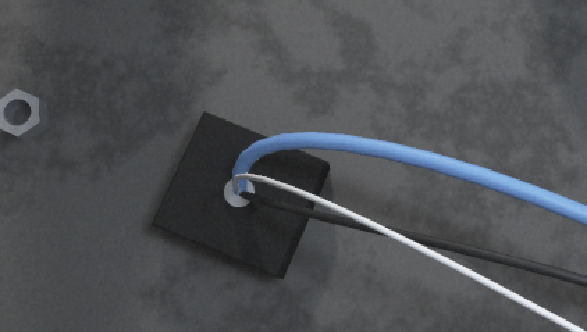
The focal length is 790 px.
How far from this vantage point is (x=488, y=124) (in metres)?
0.595

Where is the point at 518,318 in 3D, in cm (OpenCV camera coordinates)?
(16.5, 11.3, 57.0)

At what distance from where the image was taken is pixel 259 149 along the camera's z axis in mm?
509

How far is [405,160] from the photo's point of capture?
445mm

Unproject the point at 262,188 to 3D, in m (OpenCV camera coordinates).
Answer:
(-0.021, 0.016, 0.565)

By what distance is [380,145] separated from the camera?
45.2 centimetres

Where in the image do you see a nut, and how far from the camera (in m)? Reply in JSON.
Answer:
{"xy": [11, 106], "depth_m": 0.619}

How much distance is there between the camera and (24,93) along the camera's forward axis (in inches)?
24.10

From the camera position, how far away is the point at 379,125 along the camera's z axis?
0.603m

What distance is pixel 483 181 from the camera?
42.7cm

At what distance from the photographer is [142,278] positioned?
0.599 meters
